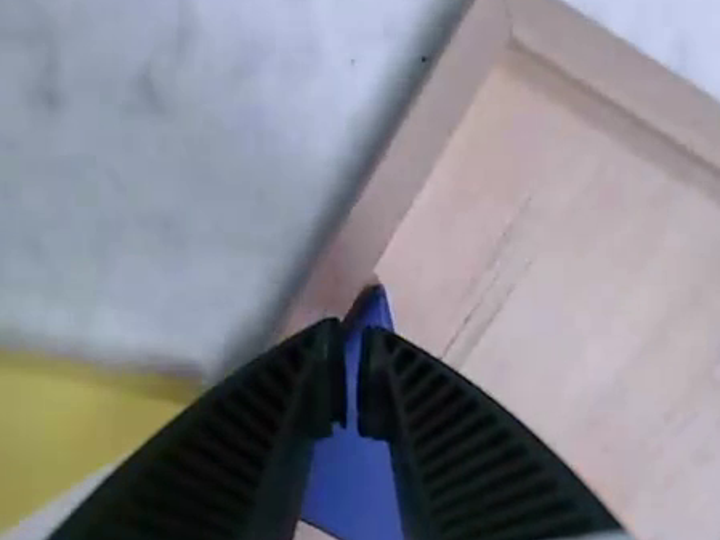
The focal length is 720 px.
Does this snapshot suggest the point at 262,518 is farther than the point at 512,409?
No

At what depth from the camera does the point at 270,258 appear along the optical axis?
14.6cm

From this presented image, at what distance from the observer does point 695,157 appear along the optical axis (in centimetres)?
14.0

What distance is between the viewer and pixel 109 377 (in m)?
0.149

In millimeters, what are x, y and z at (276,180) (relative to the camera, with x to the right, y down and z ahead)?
(-16, -18, 144)

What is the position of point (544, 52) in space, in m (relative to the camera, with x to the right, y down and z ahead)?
(0.035, -0.042, 0.137)

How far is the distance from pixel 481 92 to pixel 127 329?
0.085 metres

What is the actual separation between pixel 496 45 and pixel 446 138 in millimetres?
20

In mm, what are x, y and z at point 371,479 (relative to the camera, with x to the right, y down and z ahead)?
(2, 44, 152)

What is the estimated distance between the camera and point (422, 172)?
0.464 ft

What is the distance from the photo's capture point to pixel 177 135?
142 millimetres

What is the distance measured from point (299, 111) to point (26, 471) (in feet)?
0.297

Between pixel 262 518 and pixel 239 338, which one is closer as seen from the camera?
pixel 262 518

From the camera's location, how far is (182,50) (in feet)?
0.458

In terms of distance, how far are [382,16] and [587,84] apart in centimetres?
4.2

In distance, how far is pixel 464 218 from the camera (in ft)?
0.471

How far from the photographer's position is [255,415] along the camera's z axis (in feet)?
0.356

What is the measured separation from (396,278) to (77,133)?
2.68 inches

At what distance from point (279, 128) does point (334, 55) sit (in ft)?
0.058

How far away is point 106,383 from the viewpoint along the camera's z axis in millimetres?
147
